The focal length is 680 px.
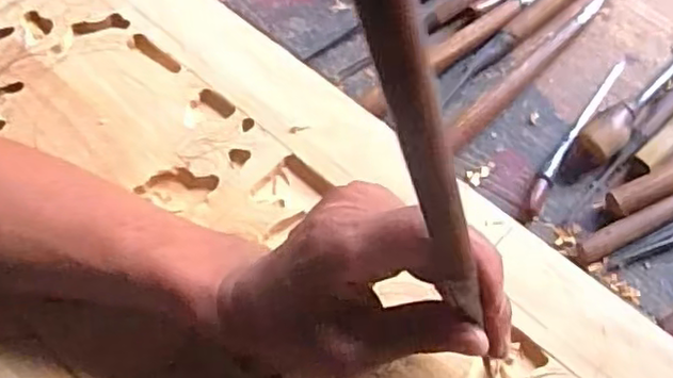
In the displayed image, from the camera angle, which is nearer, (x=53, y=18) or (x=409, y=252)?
(x=409, y=252)

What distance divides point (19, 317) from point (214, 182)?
0.13 meters

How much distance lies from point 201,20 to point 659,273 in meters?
0.35

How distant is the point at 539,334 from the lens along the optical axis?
354 mm

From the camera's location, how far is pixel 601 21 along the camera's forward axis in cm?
51.5

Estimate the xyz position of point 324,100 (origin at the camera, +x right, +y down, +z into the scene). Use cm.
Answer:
(-0.5, -5.5, 44.8)

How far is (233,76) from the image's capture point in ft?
1.54

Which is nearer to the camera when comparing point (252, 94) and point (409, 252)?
point (409, 252)

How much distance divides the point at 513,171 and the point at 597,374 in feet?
0.57

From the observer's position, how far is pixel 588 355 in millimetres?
343

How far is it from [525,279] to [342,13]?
0.28m

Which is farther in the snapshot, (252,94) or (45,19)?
(45,19)

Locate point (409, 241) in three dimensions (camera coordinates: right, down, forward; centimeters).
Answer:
(2.9, 2.1, 26.7)

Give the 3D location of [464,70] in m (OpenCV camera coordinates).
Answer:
(0.096, -0.087, 0.510)

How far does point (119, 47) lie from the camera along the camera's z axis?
1.620 ft

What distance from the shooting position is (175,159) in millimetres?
445

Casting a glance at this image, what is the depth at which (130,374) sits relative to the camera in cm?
38.0

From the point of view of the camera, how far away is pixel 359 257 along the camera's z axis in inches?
10.83

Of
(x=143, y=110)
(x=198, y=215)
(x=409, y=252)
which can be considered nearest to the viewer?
(x=409, y=252)

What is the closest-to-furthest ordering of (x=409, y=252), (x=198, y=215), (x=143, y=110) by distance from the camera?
(x=409, y=252)
(x=198, y=215)
(x=143, y=110)

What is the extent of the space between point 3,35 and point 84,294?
8.66 inches

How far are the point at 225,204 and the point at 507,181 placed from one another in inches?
7.40

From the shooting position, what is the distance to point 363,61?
53.1 cm
